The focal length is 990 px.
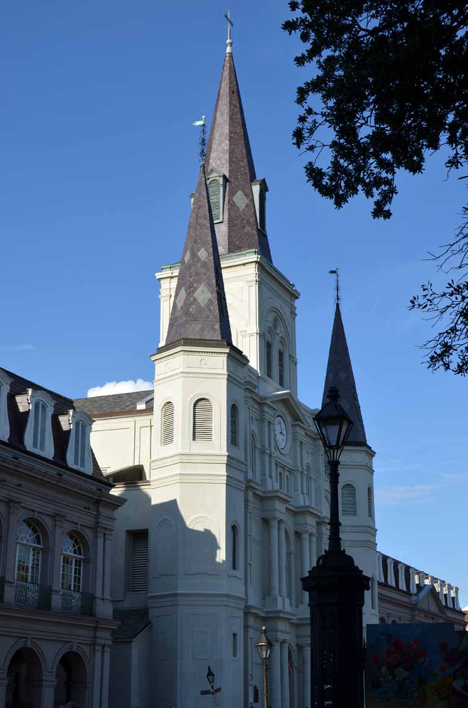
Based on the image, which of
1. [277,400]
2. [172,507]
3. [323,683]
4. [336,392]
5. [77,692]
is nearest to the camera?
[323,683]

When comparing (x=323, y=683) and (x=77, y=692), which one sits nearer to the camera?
(x=323, y=683)

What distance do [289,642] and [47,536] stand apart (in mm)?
18533

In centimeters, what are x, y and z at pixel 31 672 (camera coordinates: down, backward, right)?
(1050, -3262, -666)

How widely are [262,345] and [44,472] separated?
2054 cm

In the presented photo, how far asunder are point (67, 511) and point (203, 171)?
20792 millimetres

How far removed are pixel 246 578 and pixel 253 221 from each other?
20151 millimetres

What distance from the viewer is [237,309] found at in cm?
5197

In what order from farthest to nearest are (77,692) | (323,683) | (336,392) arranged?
(77,692)
(336,392)
(323,683)

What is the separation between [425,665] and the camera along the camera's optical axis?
11602 mm

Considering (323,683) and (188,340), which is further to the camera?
(188,340)

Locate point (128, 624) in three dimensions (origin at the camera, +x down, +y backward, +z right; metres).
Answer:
(11.62, -42.62, -4.56)

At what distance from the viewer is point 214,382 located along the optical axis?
44531 mm

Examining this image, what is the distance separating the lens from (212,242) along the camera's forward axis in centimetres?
4778

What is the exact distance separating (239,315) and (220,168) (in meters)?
10.1

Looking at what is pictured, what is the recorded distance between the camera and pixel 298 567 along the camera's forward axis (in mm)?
51688

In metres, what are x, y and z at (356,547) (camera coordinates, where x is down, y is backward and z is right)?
(11.90, -61.03, 7.58)

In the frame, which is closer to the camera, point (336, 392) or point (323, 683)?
point (323, 683)

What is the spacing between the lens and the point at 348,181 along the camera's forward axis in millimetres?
14117

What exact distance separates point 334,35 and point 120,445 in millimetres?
37714

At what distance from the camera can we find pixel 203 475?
43.3 metres

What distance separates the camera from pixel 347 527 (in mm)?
61375

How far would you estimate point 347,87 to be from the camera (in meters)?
13.5
